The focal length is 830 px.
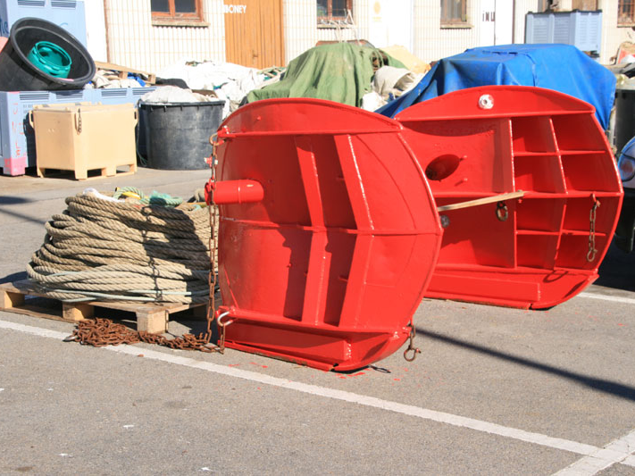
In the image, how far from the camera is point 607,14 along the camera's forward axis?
104ft

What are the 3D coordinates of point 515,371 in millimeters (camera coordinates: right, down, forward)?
(1227, 824, 5110)

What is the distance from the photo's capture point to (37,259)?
633 centimetres

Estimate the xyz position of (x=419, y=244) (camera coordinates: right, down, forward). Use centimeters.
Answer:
(57, 4, 466)

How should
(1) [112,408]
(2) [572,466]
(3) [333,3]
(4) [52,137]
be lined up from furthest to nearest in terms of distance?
(3) [333,3] → (4) [52,137] → (1) [112,408] → (2) [572,466]

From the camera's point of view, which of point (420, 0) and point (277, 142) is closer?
point (277, 142)

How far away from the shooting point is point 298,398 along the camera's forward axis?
462cm

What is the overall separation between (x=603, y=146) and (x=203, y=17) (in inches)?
623

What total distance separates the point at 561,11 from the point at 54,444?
26.2 metres

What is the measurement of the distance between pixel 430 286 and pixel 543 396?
2208 mm

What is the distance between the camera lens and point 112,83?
15.1m

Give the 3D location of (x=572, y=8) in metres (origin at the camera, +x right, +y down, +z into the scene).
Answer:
(9.77, -8.78, 31.55)

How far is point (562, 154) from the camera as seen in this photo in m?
5.95

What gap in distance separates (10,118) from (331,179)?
913cm

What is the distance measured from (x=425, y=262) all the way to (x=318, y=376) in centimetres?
97

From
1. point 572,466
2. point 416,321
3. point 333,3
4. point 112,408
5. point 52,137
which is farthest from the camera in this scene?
point 333,3

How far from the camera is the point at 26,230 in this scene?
9249 mm

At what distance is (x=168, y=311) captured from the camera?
5736mm

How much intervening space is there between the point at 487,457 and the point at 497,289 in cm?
281

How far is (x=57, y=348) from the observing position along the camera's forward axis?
5469 mm

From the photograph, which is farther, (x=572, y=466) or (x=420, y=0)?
(x=420, y=0)

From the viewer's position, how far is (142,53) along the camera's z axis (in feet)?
62.6

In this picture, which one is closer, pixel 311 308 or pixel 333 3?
pixel 311 308
